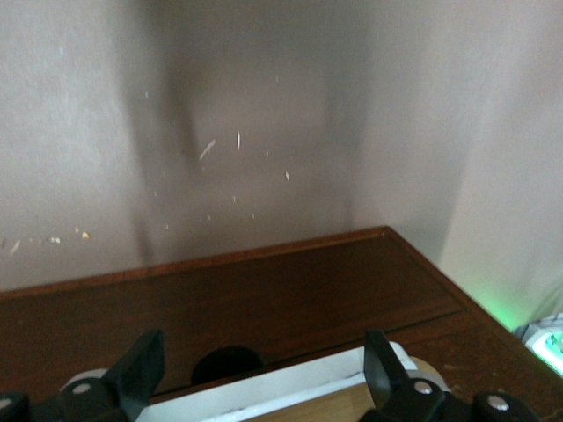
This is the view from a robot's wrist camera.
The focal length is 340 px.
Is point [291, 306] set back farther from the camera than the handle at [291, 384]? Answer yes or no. yes
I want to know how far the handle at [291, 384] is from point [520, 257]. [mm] 399 mm
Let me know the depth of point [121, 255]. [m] 0.25 m
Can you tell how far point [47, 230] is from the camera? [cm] 23 cm
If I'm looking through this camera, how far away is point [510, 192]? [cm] 36 cm
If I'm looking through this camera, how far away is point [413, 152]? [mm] 293 mm
